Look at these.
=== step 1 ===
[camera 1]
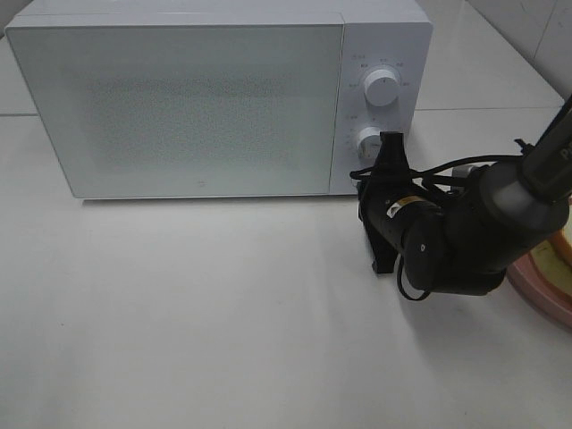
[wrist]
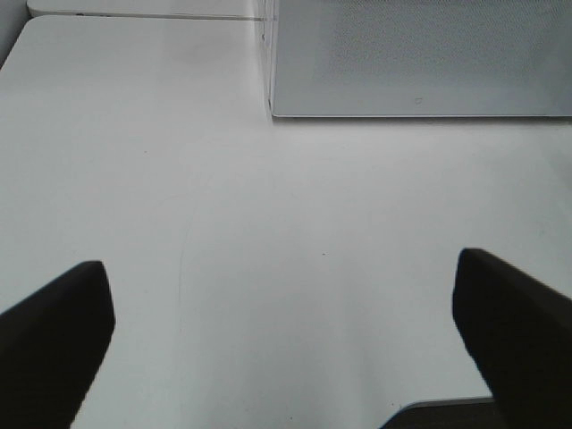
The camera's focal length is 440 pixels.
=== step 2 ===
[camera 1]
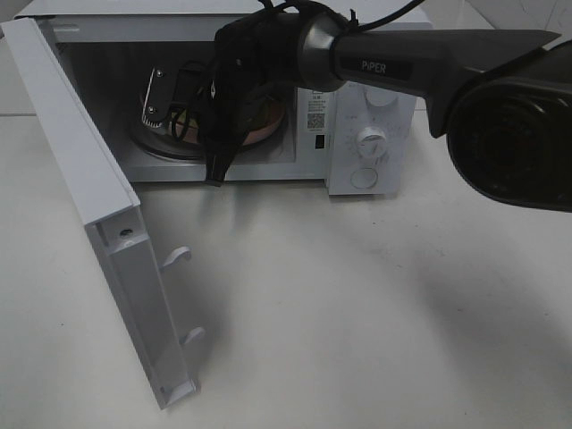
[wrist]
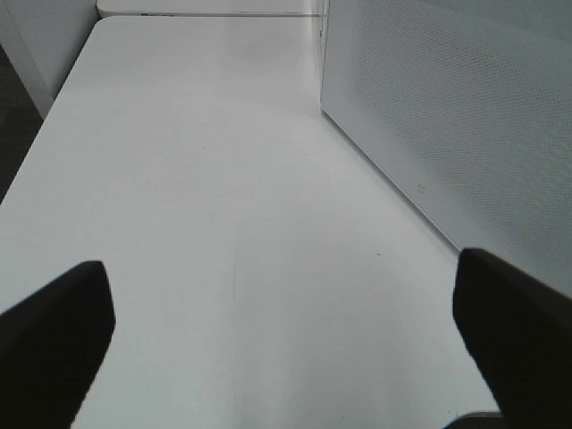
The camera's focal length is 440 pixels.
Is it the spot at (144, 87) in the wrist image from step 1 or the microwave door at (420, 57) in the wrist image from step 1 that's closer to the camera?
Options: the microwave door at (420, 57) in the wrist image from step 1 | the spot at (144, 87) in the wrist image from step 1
the microwave door at (420, 57) in the wrist image from step 1
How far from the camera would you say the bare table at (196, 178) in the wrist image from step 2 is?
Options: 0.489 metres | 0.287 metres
0.489 metres
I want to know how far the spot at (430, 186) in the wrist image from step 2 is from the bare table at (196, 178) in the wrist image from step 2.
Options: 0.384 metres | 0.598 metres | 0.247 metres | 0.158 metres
0.247 metres
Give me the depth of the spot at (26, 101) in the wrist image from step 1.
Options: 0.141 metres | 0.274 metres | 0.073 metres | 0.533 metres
0.533 metres
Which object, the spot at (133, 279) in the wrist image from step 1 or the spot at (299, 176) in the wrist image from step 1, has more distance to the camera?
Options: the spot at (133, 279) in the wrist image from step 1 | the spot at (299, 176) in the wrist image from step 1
the spot at (299, 176) in the wrist image from step 1
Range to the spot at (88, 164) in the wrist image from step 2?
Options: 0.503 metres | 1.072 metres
0.503 metres
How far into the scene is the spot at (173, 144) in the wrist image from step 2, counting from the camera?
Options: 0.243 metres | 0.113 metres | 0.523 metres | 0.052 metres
0.523 metres
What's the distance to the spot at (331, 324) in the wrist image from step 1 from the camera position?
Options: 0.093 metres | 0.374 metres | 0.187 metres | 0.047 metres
0.374 metres
